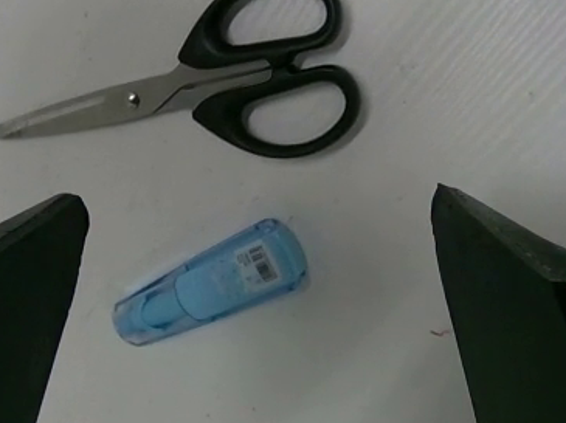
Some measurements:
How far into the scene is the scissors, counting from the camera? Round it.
About 22 centimeters.

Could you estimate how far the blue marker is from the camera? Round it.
About 22 centimeters.

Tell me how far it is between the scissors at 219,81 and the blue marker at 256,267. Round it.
About 7 centimeters.

